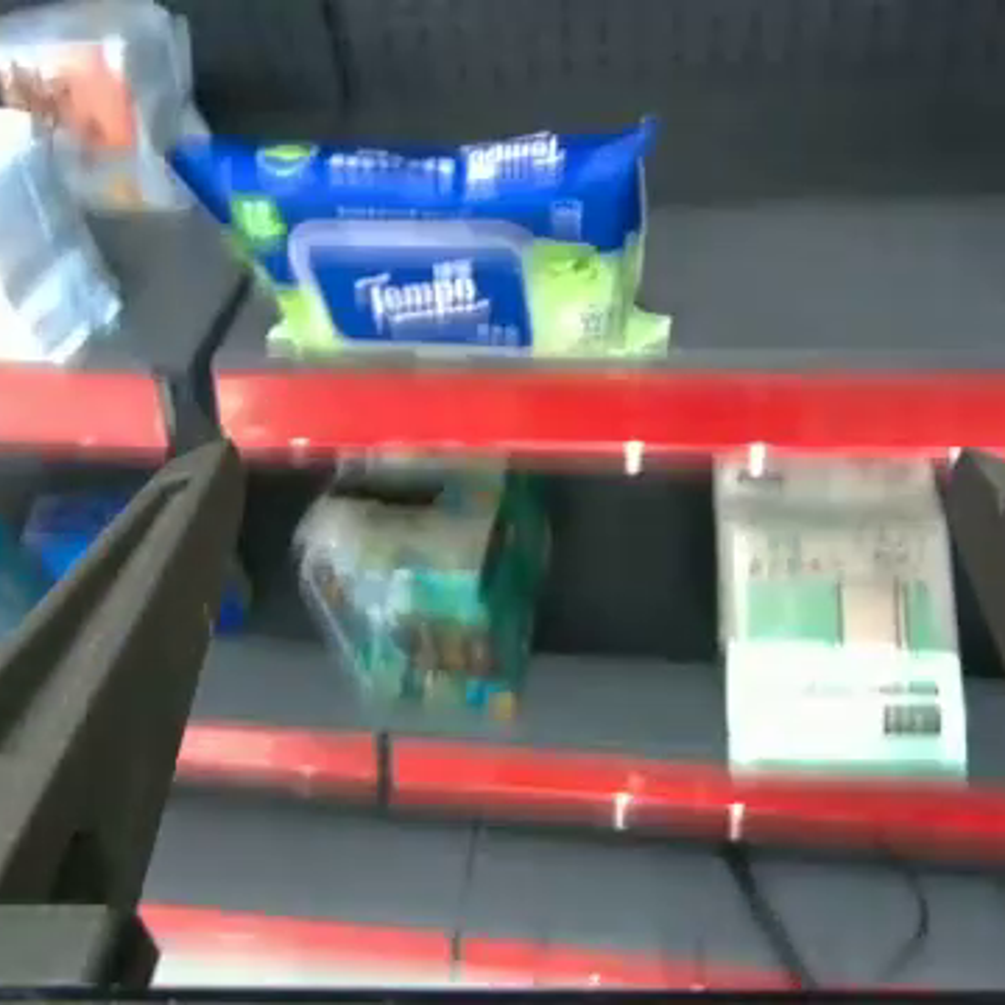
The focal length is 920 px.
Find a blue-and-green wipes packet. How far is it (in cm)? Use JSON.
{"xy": [431, 249], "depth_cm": 38.2}
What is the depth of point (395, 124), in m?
0.620
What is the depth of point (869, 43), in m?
0.577
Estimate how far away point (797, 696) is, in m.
0.694
